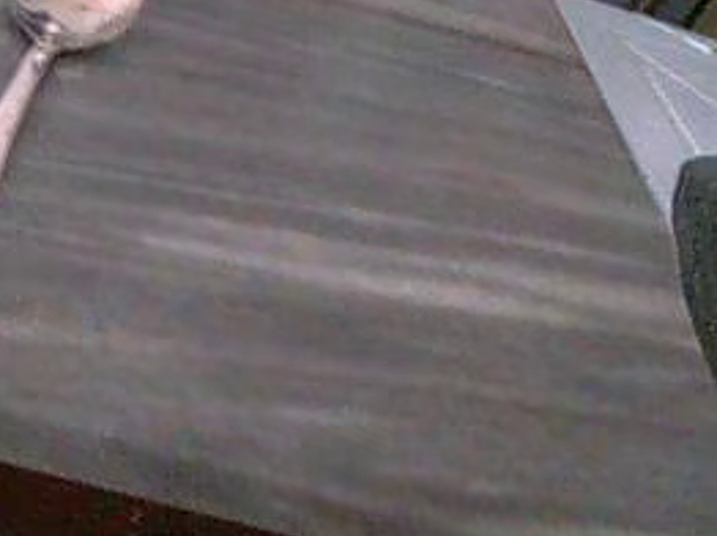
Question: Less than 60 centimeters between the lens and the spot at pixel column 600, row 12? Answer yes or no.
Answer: Yes

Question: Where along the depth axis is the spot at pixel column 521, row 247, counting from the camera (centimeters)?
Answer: 31.4 centimeters

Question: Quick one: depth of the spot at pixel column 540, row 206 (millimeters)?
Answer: 335 millimeters

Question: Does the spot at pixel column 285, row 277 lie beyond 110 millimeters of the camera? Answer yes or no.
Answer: Yes

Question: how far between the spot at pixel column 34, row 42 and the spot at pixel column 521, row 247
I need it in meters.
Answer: 0.145 meters

